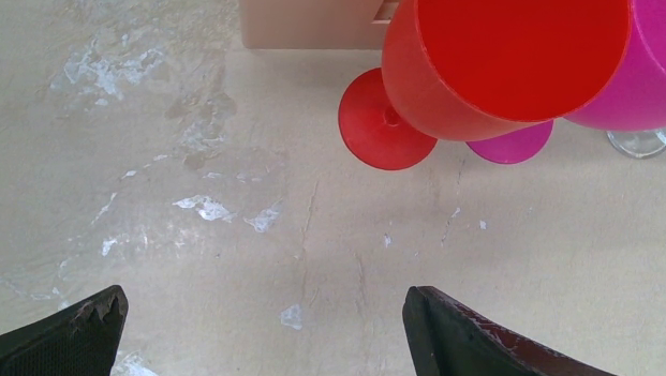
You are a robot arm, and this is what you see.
Of point x=632, y=159 and point x=138, y=185, which has the smaller depth? Tell me briefly. point x=138, y=185
Of point x=626, y=335 and point x=123, y=276, which has the smaller depth? Tell me briefly. point x=123, y=276
What's the camera depth reading for point x=238, y=282? Answer in a sentence. Its depth is about 30.8 cm.
What's the z-distance of point x=287, y=365 from the camera? Tell me briefly. Somewhere near 30.7 cm.
What is the depth value of point x=181, y=273? Tell me briefly. Looks like 30.3 cm.
Can you measure point x=287, y=365 to point x=626, y=335? Tell me briefly. Best guess: 25.1 cm.
